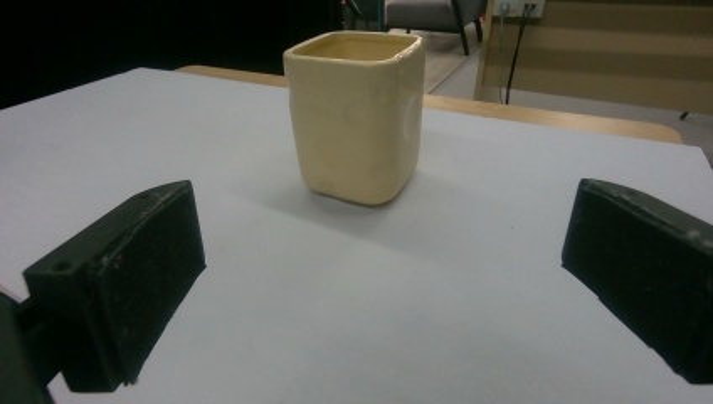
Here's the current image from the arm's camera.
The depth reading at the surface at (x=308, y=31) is fifty-seven inches.
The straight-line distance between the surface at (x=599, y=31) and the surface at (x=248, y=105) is fifty-two inches.
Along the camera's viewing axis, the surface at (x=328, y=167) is eleven inches out.
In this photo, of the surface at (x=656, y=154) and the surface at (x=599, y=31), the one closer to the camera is the surface at (x=656, y=154).
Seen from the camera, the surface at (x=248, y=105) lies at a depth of nineteen inches.
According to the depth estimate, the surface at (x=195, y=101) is twenty inches from the camera.
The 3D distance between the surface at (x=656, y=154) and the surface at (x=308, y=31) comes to fifty-four inches.
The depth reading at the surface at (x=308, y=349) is seven inches.
